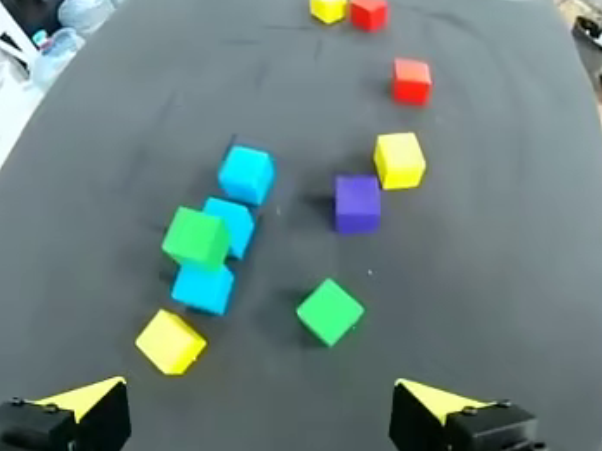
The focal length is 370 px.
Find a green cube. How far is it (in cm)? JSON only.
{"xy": [329, 311], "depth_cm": 21.5}
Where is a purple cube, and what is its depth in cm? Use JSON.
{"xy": [355, 190], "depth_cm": 23.9}
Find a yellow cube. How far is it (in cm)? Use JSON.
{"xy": [170, 343], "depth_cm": 22.5}
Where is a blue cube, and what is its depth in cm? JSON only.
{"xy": [248, 173], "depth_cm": 25.8}
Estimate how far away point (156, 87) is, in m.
0.356
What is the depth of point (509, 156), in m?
0.260
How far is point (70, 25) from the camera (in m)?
1.292
